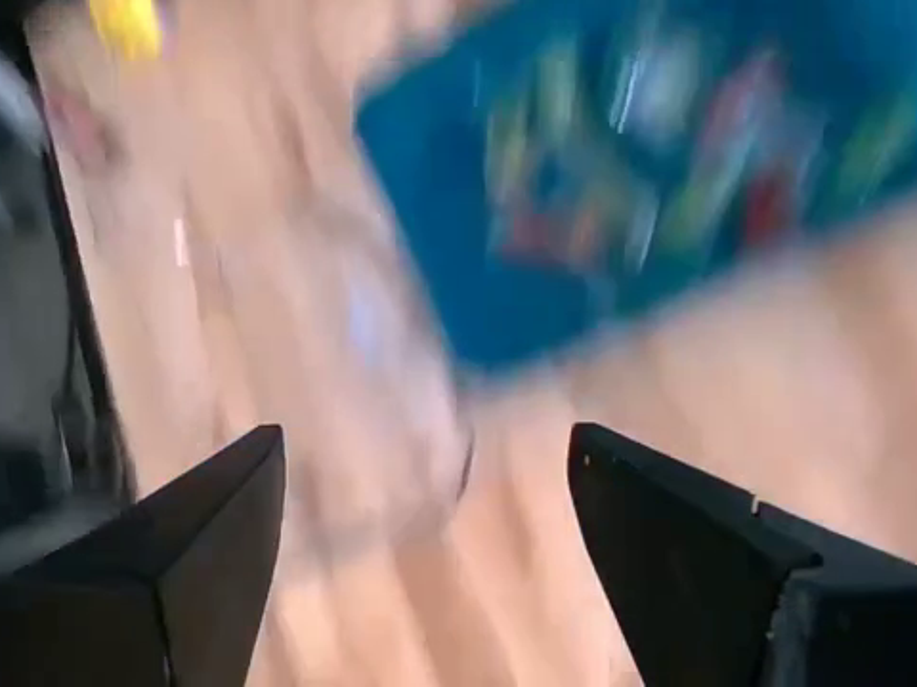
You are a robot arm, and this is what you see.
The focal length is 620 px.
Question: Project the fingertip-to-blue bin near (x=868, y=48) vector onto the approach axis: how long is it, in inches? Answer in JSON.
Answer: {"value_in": 9.3}

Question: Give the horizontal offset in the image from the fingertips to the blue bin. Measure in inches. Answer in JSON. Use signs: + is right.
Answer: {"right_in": 9.0}

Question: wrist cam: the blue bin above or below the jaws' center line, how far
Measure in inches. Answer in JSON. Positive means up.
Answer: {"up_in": 3.4}

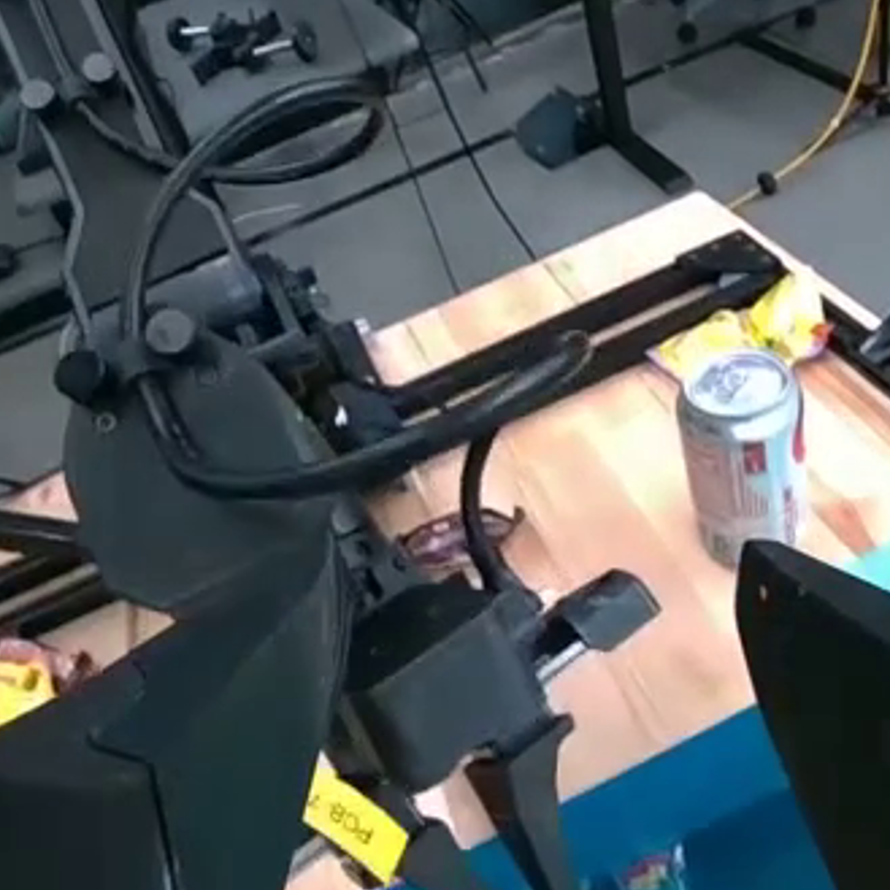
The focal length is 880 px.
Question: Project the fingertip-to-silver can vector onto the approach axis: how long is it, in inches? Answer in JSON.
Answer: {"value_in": 12.8}

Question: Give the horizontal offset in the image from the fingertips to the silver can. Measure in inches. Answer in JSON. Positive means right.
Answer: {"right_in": 5.0}

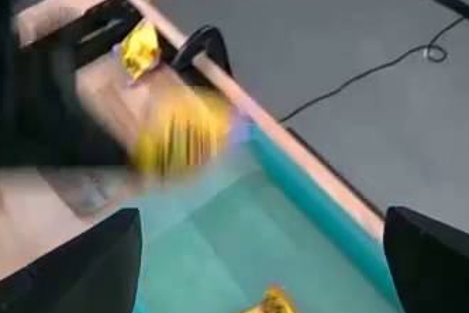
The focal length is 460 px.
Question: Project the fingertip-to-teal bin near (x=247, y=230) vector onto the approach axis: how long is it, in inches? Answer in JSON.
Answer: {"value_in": 11.3}

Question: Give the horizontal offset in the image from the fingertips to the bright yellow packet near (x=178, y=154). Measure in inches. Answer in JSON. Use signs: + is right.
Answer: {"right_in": -1.4}

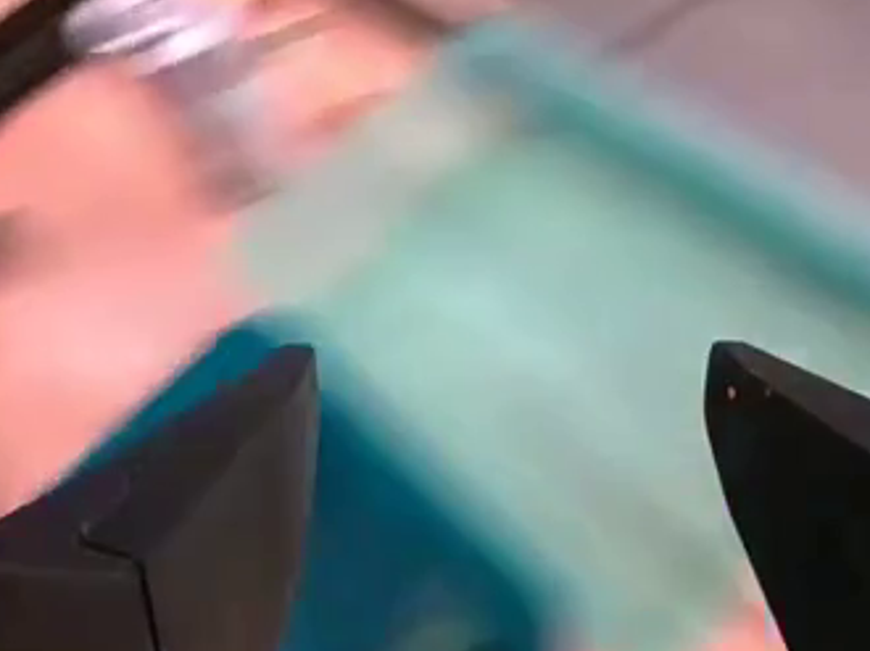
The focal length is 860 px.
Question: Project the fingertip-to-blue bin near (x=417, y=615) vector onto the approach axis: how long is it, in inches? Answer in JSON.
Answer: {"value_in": 6.5}

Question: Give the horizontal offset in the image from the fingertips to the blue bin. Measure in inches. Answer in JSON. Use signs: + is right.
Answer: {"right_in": -0.8}

